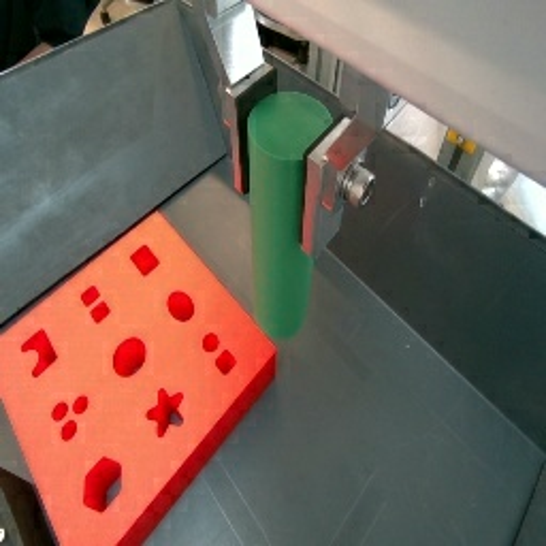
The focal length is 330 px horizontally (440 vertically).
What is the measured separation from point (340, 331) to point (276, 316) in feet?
0.853

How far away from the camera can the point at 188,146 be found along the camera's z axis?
54.6 centimetres

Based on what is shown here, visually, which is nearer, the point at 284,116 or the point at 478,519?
the point at 284,116

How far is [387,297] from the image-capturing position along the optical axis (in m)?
0.433

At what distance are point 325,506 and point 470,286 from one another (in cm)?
22.8

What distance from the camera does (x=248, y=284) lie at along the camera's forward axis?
45.4 centimetres

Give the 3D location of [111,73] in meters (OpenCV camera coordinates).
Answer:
(-0.231, -0.223, 0.492)

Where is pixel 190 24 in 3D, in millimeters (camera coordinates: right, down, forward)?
(-122, -299, 530)

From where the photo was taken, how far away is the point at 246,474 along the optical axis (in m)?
0.344

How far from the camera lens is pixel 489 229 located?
0.319 metres

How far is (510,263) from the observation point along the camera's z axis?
1.033 ft

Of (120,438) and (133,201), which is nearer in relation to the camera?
(120,438)

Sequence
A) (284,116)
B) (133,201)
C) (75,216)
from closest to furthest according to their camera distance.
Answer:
(284,116), (75,216), (133,201)

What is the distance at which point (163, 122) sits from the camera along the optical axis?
0.527m

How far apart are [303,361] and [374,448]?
0.343 feet

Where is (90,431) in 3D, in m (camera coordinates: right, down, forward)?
(-0.168, 0.114, 0.315)

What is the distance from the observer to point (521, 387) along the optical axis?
344 mm

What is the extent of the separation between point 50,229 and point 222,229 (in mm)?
235

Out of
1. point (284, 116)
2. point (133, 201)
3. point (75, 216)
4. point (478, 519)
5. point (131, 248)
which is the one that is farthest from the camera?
point (133, 201)

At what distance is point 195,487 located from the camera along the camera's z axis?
33.8 cm

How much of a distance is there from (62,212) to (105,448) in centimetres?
27.2

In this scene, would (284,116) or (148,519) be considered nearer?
(284,116)

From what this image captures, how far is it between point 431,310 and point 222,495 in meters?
0.282
